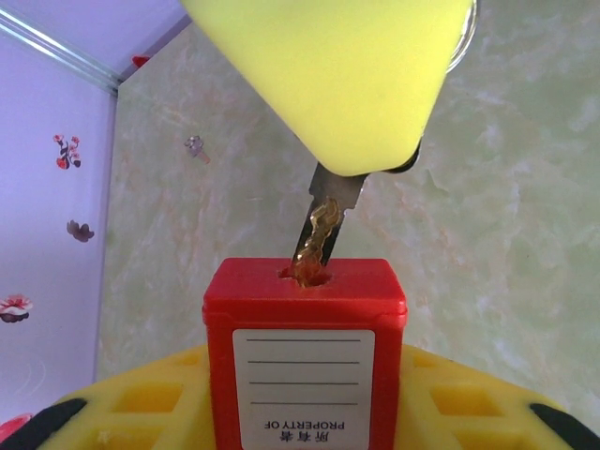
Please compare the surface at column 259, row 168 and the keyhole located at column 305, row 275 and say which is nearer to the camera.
Comparing the surface at column 259, row 168 and the keyhole located at column 305, row 275, the smaller distance from the camera belongs to the keyhole located at column 305, row 275.
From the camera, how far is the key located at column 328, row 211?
Measured from the camera, the key located at column 328, row 211 is 7.1 centimetres away.
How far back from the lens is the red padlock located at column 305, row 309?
Relative to the camera, the red padlock located at column 305, row 309 sits at a depth of 6.8 centimetres.
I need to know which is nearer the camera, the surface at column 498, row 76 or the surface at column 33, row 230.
Of the surface at column 498, row 76 and the surface at column 33, row 230, the shallower in depth is the surface at column 498, row 76.
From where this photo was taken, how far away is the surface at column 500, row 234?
Relative to the camera, the surface at column 500, row 234 sits at a depth of 25.5 centimetres.
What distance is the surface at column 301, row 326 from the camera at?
Relative to the camera, the surface at column 301, row 326 sits at a depth of 6.8 centimetres.
